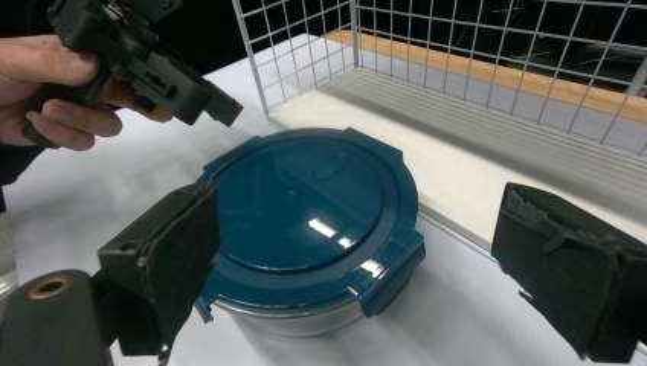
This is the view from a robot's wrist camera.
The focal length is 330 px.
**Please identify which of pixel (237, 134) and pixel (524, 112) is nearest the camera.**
It's pixel (524, 112).

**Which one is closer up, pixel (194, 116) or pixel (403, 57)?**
The closer one is pixel (194, 116).

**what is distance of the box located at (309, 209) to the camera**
19.1 centimeters.

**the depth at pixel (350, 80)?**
Approximately 42.7 centimeters.

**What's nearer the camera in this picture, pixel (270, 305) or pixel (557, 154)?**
Pixel (270, 305) is the nearer one.

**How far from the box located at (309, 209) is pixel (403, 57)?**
36.7 centimeters or so.

